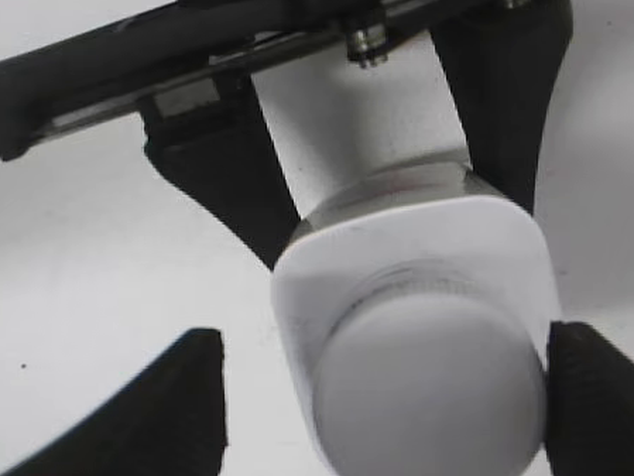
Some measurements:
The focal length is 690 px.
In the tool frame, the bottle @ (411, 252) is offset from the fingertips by 5 millimeters to the right, 15 millimeters up and 19 millimeters forward.
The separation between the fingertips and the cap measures 14 millimeters.
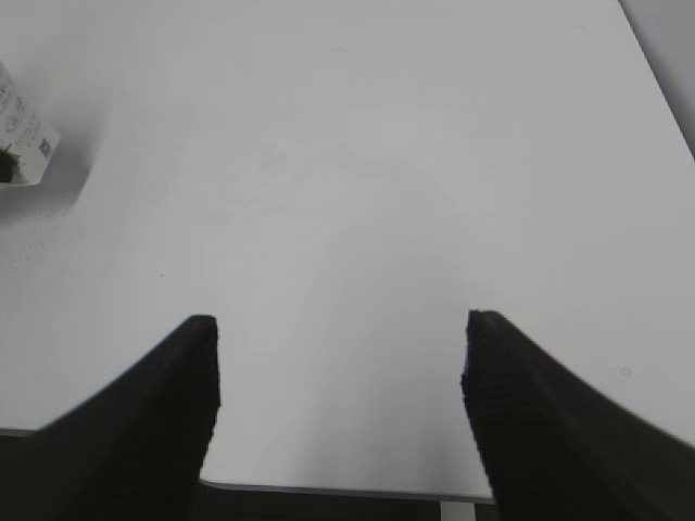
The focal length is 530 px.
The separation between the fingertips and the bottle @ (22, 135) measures 346 millimeters.
